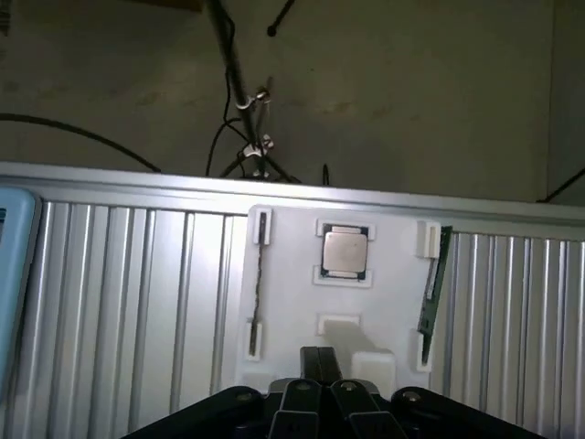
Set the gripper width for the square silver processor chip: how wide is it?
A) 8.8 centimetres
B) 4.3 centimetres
B
